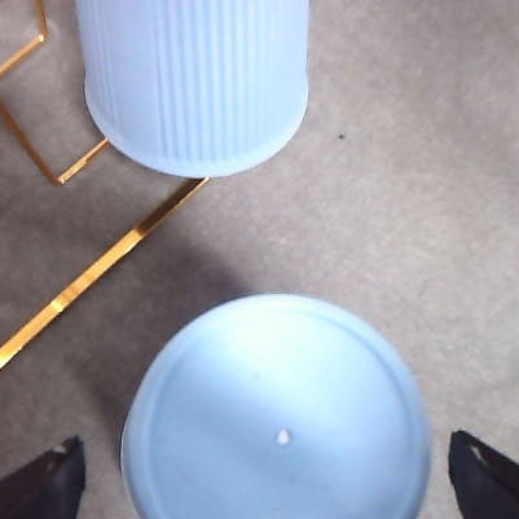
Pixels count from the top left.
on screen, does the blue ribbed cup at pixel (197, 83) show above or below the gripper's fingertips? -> above
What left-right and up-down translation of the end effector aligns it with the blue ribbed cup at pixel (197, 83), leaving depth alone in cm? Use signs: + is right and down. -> [-2.2, -7.3]
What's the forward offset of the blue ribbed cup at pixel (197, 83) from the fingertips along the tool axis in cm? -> 8.4
